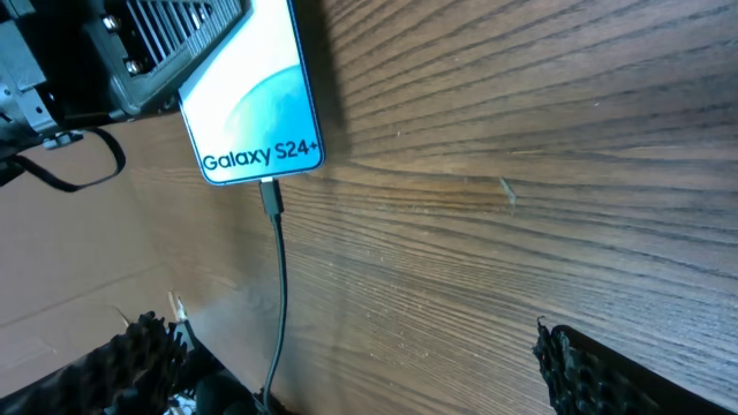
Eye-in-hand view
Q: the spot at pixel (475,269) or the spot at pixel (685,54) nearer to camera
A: spot at pixel (685,54)
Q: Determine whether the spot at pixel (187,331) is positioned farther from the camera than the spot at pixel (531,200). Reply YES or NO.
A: YES
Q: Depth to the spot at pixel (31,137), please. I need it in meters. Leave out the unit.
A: 0.208
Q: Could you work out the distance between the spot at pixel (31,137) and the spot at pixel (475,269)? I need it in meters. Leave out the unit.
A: 0.254
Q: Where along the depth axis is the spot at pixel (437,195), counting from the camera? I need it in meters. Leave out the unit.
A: 0.194
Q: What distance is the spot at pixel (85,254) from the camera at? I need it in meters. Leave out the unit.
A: 0.768
